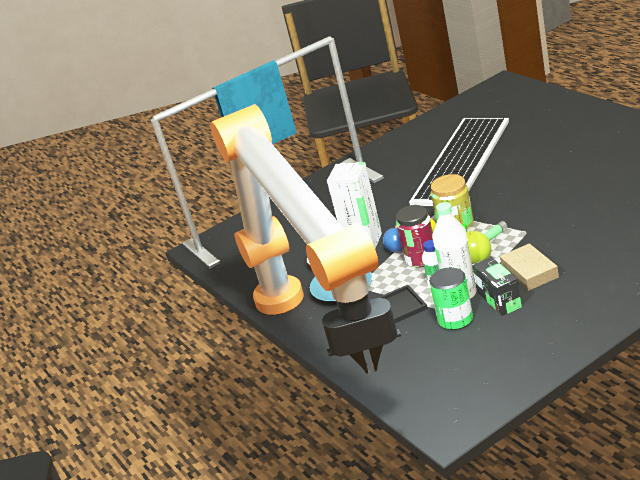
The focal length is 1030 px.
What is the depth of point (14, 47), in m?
5.573
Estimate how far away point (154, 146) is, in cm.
538.7
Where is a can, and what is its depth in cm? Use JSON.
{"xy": [451, 298], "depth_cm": 205.2}
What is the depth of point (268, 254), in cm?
222.1
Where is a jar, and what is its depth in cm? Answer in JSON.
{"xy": [413, 233], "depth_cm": 226.0}
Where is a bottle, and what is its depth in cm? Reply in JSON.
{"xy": [453, 245], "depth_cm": 209.8}
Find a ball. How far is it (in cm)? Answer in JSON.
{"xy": [392, 240], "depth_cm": 235.4}
